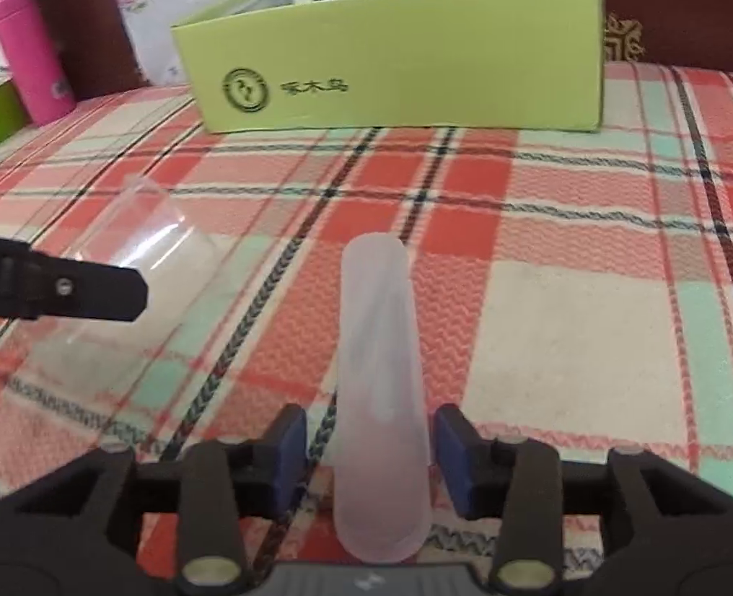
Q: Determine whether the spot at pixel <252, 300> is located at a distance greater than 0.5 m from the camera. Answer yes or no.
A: no
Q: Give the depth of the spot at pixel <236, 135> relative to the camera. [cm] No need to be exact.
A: about 36 cm
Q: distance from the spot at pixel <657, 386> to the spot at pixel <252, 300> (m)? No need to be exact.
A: about 0.16 m
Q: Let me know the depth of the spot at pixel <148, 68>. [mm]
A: about 534 mm
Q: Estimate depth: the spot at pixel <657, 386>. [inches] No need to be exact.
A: about 6 in
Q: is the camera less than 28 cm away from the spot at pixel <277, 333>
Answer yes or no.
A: yes
